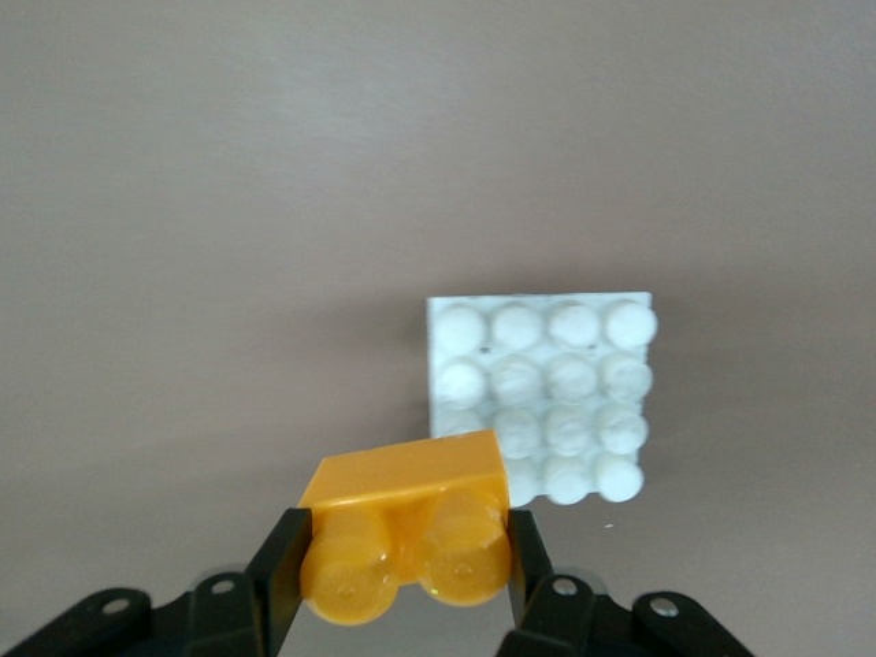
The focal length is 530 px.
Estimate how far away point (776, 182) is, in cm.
29.9
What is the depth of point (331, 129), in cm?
27.7
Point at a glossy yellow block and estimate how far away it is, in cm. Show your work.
Location: (408, 512)
Opposite edges: (311, 545), (507, 512)
Span in the image = sqrt((507 - 311)**2 + (545 - 512)**2) = 199 px
Actual span ~ 5.6 cm
Depth = focal length * actual span / span in the image = 530 * 5.6 / 199 = 14.9 cm
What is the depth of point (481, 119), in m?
0.281
